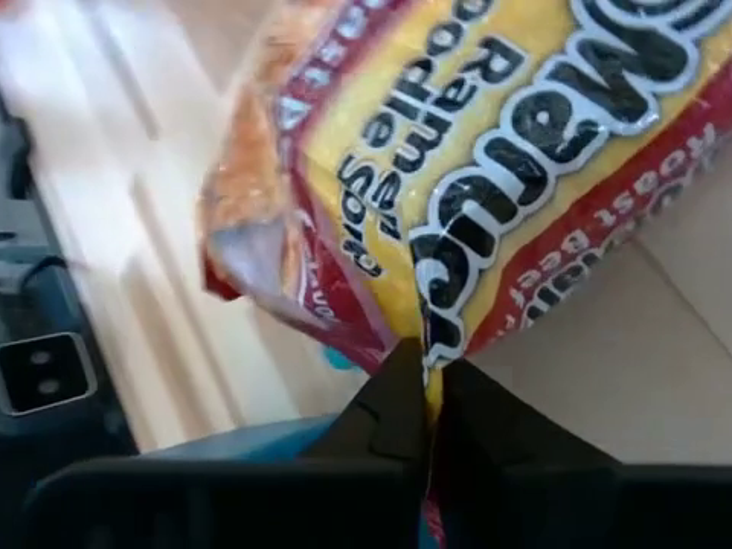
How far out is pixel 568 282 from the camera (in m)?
0.087

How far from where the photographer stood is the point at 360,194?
0.086m

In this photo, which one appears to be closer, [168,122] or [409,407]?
[409,407]

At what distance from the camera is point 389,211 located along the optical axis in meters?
0.082

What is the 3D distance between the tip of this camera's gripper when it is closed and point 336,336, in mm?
21

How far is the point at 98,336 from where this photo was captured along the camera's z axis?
11.99 inches

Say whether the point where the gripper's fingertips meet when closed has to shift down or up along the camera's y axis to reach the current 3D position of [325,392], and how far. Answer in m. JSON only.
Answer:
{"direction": "down", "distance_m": 0.023}

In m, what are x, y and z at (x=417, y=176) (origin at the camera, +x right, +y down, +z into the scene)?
(0.008, -0.016, 0.080)

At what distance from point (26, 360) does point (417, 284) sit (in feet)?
0.913

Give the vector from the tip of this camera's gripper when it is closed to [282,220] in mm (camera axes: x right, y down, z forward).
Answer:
(-32, -31, 1)

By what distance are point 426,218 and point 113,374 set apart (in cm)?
27.8

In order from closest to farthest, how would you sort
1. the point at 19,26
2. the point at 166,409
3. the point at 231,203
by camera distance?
the point at 231,203
the point at 166,409
the point at 19,26

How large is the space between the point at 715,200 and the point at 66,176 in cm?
33.5

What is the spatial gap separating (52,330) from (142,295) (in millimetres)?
87

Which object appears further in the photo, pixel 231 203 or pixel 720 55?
pixel 231 203

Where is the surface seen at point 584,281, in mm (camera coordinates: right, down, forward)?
(52, 2, 115)

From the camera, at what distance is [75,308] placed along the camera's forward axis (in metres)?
0.317

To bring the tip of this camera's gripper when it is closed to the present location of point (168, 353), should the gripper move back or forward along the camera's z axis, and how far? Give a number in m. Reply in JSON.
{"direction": "forward", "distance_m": 0.141}

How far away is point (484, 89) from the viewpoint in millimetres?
75

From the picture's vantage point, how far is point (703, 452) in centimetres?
10.3

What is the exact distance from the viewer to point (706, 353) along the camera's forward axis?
0.331 feet

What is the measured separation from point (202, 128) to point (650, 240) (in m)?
0.176

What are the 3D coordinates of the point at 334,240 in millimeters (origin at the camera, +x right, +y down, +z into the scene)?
(-6, -7, 95)

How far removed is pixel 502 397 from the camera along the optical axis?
75mm

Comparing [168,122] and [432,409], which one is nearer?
[432,409]

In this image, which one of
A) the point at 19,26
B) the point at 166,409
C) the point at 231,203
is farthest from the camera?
the point at 19,26
